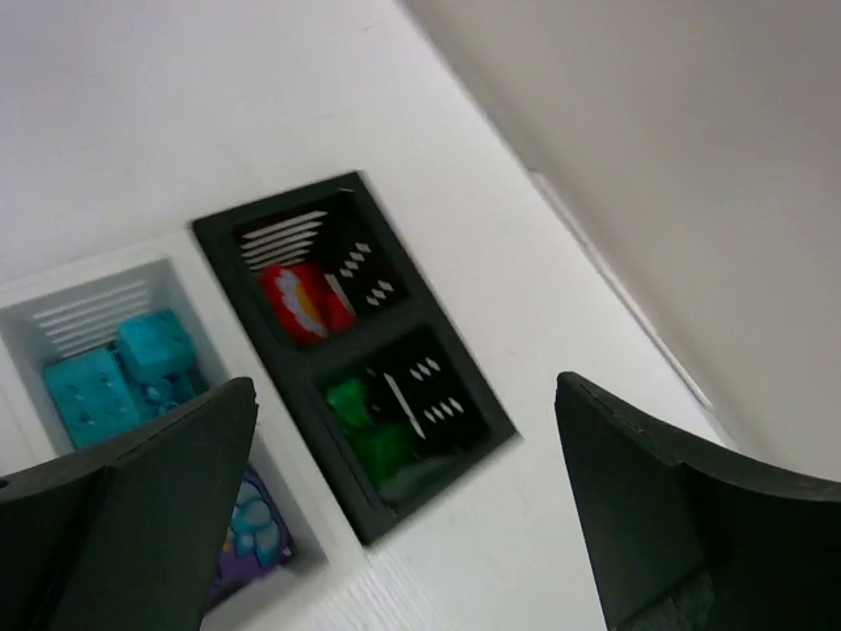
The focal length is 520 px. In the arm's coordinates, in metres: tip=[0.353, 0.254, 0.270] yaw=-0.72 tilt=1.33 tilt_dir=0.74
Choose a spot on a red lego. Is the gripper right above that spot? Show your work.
Red lego: pixel (300, 300)
Where the gripper would land: (308, 453)
Gap right in the image ≈ 0.001 m
Gap up in the image ≈ 0.110 m
Image right, in the arm's axes = (cos(yaw), sin(yaw)) = (cos(-0.72), sin(-0.72)) = (0.752, -0.659)
Image up, in the arm's axes = (-sin(yaw), cos(yaw)) = (0.659, 0.752)
Move = gap right · image right + gap up · image up = 0.001 · (0.752, -0.659) + 0.110 · (0.659, 0.752) = (0.073, 0.082) m
New position = tip + move = (0.353, 0.254) + (0.073, 0.082) = (0.426, 0.336) m
Distance to move = √(0.073² + 0.082²) = 0.110 m
Lined up (within 0.02 m)? 0.110 ≥ 0.02, so no
